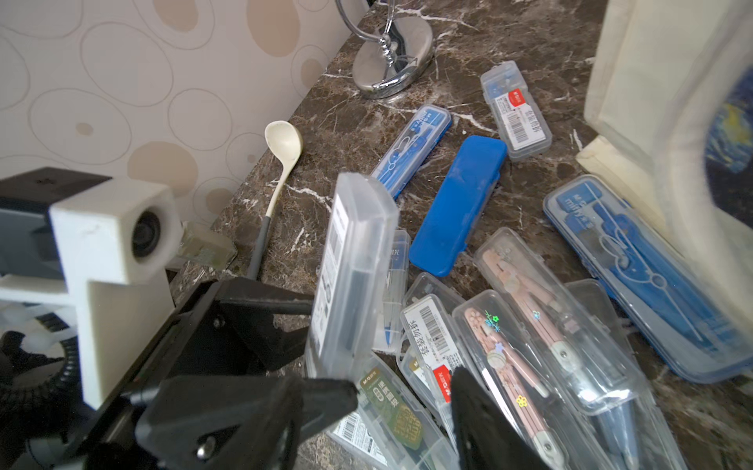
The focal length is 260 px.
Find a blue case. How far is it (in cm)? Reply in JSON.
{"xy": [471, 177], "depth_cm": 29.2}
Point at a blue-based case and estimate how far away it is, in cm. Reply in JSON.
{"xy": [430, 123], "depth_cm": 35.0}
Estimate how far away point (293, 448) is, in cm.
8.5
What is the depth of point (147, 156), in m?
0.46
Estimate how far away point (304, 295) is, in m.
0.16
